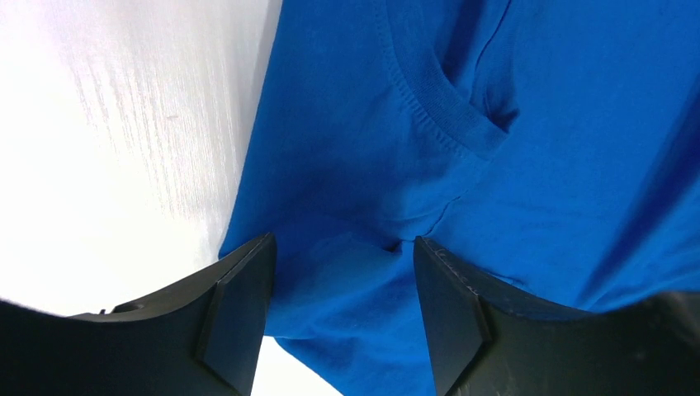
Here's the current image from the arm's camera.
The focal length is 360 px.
How do pixel 163,88 and pixel 213,246 compare, which is closer to the camera?
A: pixel 213,246
B: pixel 163,88
B
Which of pixel 201,165 and pixel 425,199 is the camera farther from?
A: pixel 201,165
B: pixel 425,199
B
What is the distance between pixel 481,80 and pixel 427,170, measured point to point?
A: 4.9 cm
B: 6.9 cm
A
Can you tell how far pixel 427,170 is from the camera?
A: 17.1 cm
B: 24.1 cm
A
